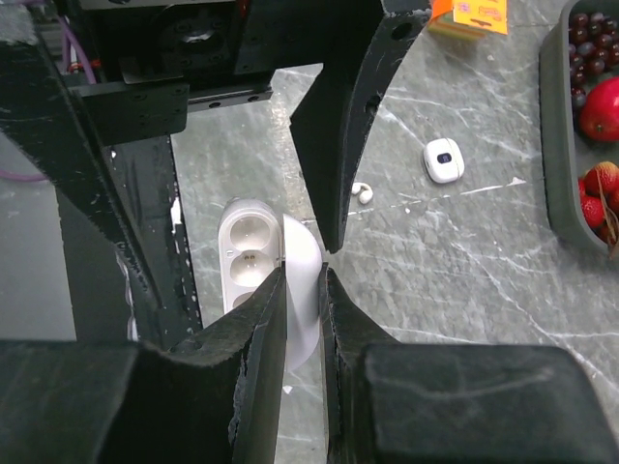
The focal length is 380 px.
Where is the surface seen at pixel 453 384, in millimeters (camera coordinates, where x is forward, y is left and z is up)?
(31, -11, -13)

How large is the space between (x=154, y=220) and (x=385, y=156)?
0.905 ft

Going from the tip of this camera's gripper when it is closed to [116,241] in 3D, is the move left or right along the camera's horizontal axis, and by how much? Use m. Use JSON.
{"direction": "left", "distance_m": 0.069}

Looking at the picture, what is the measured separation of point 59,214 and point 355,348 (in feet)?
1.348

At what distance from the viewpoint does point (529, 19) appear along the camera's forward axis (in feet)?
1.786

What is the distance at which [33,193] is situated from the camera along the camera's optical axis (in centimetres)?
38.2

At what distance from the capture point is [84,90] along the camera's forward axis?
13.1 cm

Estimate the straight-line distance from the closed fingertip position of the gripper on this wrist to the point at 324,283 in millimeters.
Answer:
26

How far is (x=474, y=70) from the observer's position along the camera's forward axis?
0.511m

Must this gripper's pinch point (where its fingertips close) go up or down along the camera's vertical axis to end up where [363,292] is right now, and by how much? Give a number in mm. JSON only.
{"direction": "down", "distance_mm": 52}

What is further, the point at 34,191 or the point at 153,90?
the point at 34,191

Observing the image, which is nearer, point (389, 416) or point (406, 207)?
point (389, 416)

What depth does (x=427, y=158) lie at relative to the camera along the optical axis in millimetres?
458

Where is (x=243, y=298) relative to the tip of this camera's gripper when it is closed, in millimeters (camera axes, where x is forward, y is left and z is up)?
(3, 24, -9)

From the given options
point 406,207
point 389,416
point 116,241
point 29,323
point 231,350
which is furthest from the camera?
point 406,207

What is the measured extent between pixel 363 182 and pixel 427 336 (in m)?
0.195

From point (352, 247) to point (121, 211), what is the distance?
1.061 ft

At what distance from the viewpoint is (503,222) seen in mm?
481

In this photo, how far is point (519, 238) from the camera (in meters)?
0.482

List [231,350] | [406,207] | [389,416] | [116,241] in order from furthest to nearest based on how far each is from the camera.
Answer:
[406,207], [116,241], [231,350], [389,416]

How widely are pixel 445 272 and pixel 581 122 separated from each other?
27.9 cm

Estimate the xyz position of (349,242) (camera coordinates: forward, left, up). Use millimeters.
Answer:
(439, -38, -14)

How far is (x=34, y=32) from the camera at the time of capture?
8.5 cm

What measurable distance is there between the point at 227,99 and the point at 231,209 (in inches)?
2.71

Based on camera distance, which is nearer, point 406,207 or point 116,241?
point 116,241

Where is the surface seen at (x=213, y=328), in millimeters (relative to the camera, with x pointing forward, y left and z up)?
(88, 24, -23)

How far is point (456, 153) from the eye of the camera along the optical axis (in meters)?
0.459
